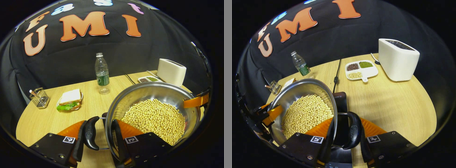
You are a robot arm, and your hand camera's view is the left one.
d(the steel pot at 160,93, the point at 146,54): 0.481m
lens-to-point at 63,37 distance: 0.298m
the steel pot at 160,93 range from camera: 0.207m
closest to lens, the plate at 77,108 or the point at 78,36: the plate at 77,108
the point at 89,39 depth (from camera): 0.370m
how much farther the point at 146,54 is than the point at 65,47: 0.186m
est. distance the point at 103,40 to the point at 89,39: 0.092m
